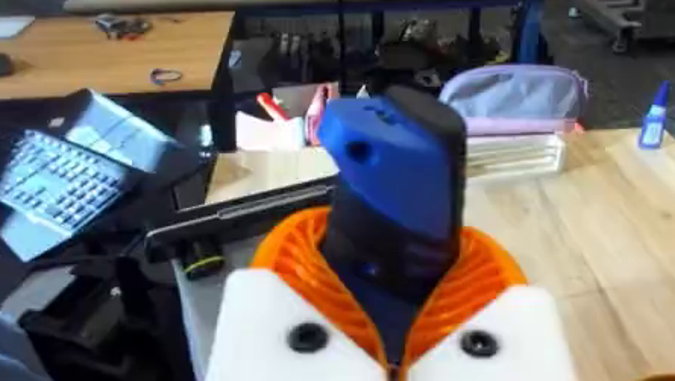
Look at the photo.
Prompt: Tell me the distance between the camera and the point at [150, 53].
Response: Seen from the camera, the point at [150, 53] lies at a depth of 159.4 centimetres.

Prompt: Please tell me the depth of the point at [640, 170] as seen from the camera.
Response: The depth of the point at [640, 170] is 82.7 centimetres.

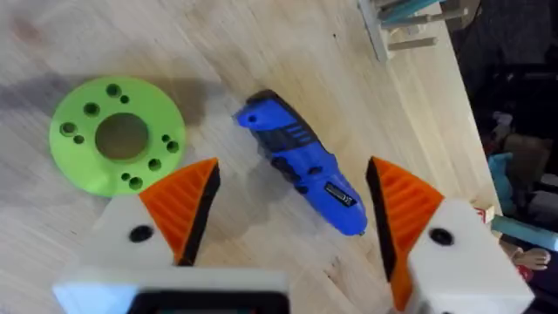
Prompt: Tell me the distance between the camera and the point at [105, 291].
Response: Seen from the camera, the point at [105, 291] lies at a depth of 9.8 centimetres.

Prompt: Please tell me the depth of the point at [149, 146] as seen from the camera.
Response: The depth of the point at [149, 146] is 24.3 centimetres.

